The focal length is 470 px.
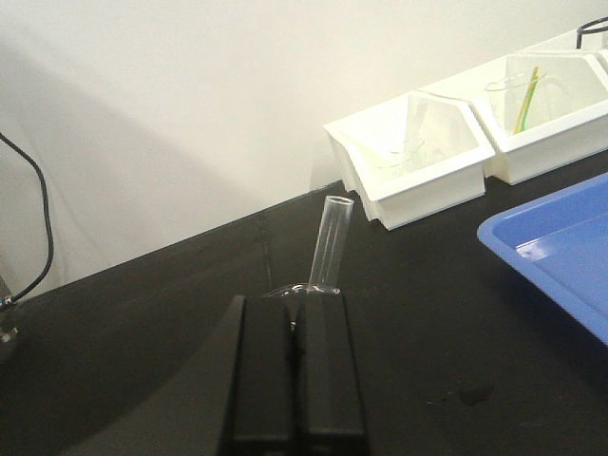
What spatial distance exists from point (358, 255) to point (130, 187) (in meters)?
0.438

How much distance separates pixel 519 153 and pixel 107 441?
0.575 m

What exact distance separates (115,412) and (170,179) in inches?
16.94

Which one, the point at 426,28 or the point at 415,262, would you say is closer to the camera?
the point at 415,262

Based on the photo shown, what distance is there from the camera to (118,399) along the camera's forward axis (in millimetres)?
459

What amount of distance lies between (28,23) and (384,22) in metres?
0.544

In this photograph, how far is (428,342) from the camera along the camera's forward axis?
0.379m

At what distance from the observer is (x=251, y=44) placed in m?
0.744

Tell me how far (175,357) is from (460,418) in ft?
0.973

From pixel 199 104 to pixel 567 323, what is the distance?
604 millimetres

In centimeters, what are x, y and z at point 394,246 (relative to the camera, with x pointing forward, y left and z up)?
(53.9, -11.2, -4.3)

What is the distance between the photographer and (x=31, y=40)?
0.711 m

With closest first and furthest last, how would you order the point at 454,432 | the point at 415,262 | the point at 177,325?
the point at 454,432
the point at 415,262
the point at 177,325

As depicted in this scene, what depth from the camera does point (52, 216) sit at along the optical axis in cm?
79.5

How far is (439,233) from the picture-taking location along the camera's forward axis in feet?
1.744

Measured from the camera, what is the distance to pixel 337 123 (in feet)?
2.432

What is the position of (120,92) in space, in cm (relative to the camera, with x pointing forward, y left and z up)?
(74.6, 27.9, 18.5)

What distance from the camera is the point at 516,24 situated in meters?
0.780

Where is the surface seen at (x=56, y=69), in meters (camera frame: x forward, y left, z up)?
(0.727, 0.370, 0.215)

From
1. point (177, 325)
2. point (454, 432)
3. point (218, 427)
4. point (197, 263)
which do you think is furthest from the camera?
point (197, 263)

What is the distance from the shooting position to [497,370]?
1.084 ft

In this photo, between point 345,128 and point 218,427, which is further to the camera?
point 345,128

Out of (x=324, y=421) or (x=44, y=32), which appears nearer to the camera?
(x=324, y=421)
